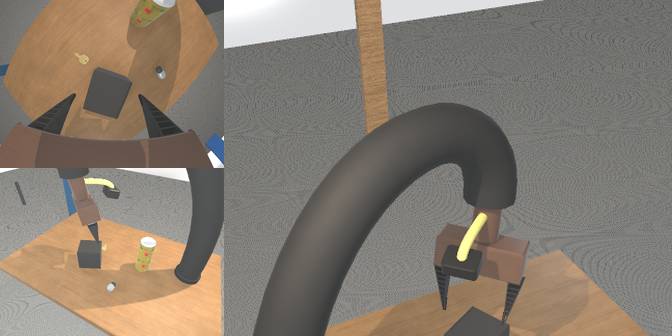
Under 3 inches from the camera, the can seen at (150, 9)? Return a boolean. False
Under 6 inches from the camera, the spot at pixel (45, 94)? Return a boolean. False
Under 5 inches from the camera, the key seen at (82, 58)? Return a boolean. False
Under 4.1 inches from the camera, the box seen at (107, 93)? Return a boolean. False
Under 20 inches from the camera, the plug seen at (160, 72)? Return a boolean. True
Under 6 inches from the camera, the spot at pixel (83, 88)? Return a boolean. False
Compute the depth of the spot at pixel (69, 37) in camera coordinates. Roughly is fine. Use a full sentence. The distance between the camera and the spot at pixel (69, 37) comes out to 9 inches.
